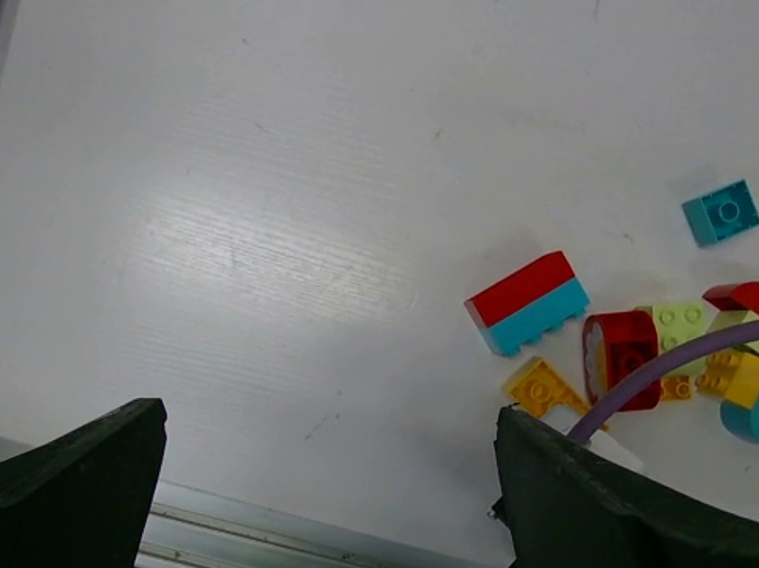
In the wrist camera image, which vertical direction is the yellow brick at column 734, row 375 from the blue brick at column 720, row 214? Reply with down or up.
Down.
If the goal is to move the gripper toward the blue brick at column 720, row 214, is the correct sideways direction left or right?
Right.
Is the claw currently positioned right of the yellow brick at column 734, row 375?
No.
